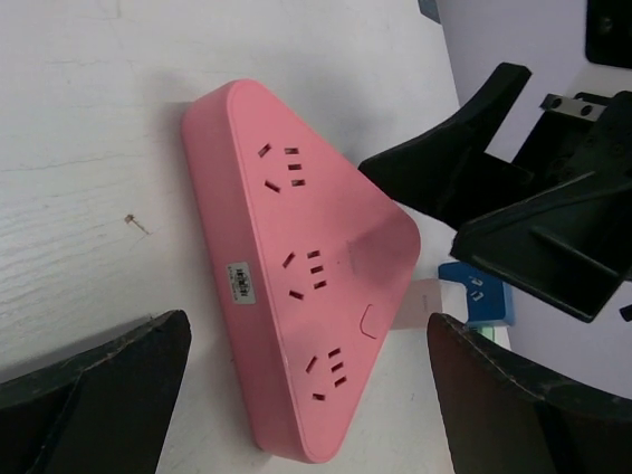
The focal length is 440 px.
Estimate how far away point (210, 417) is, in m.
0.17
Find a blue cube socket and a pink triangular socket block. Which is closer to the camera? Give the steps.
Blue cube socket: at (490, 307), depth ≈ 39.9 cm
Pink triangular socket block: at (314, 252), depth ≈ 17.9 cm
Comparison: 17.9 < 39.9
Answer: pink triangular socket block
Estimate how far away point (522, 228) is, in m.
0.17
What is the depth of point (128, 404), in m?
0.11
